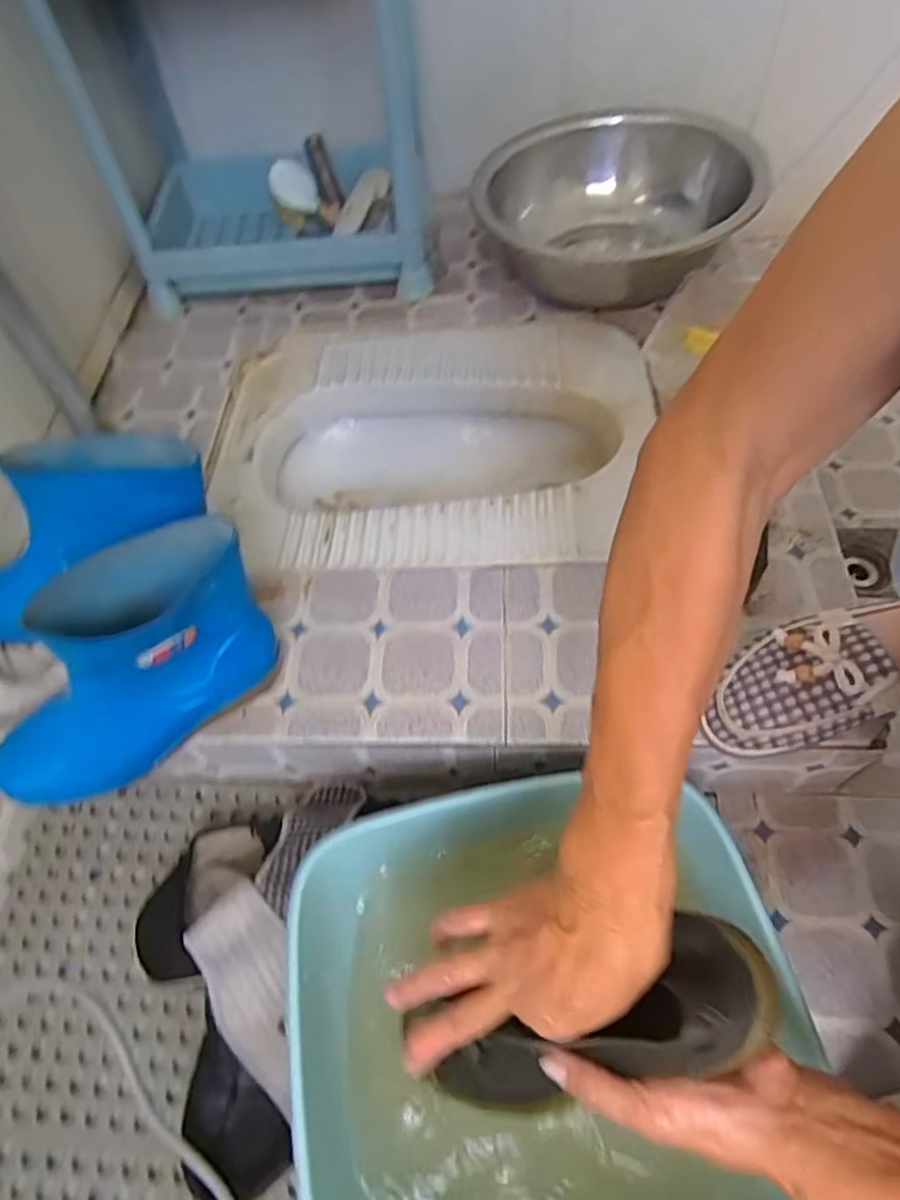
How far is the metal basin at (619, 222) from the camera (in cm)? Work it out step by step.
Edge pixels: (472, 214), (770, 184)
Actual span ≈ 36.4 cm
Apparent span = √((770 - 472)² + (214 - 184)²) = 300 px
Focal length ≈ 630 px
Distance = focal length × actual span / apparent span = 630 × 36.4 / 300 = 76.4 cm
